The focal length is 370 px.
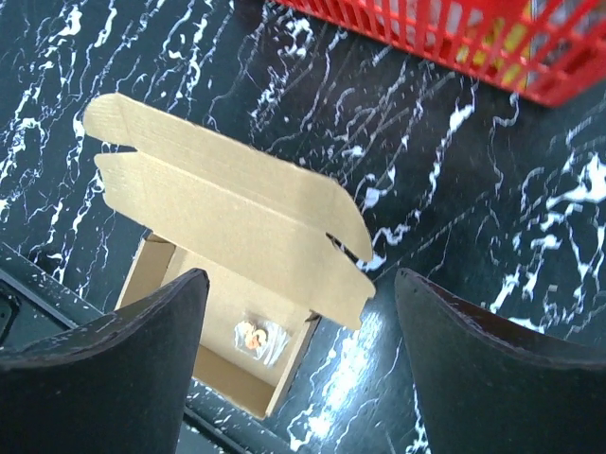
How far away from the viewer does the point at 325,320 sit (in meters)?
0.362

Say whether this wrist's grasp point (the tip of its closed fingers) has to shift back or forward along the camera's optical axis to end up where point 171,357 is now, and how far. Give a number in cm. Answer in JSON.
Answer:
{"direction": "back", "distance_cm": 4.1}

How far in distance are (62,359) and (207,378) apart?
305 millimetres

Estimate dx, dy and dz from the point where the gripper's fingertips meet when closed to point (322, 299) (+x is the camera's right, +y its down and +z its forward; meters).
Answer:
(0.014, 0.035, 0.145)

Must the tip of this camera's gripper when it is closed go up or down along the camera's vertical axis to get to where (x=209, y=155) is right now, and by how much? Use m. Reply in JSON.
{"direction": "up", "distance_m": 0.072}

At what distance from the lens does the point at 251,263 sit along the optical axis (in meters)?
0.312

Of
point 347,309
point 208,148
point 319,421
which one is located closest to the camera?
point 208,148

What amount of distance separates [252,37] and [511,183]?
30.7cm

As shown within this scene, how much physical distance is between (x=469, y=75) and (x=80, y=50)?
45.9cm

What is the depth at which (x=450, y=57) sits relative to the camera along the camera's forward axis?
321 mm

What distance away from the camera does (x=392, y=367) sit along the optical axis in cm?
34.4

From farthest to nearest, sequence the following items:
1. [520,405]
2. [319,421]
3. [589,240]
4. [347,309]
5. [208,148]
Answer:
[319,421] → [589,240] → [347,309] → [208,148] → [520,405]

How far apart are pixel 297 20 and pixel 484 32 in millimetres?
207

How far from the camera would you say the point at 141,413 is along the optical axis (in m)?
0.089

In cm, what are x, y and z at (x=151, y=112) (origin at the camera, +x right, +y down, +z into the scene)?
(-10.8, -8.3, 25.7)

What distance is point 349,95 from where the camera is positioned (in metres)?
0.373

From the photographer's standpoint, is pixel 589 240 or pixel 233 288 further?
pixel 233 288

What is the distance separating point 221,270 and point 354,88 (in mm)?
231

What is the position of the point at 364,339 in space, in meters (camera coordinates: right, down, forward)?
(0.054, 0.103, 0.352)

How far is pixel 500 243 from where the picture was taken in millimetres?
330

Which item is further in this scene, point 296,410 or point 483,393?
point 296,410

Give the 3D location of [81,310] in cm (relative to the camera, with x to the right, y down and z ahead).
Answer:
(-26.8, 9.5, 43.7)

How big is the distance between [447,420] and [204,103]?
39.9 centimetres

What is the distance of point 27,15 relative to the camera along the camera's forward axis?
0.486 metres

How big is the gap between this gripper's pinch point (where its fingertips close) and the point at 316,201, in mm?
96

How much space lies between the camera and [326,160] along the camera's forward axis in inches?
14.71

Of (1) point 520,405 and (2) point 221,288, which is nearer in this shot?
(1) point 520,405
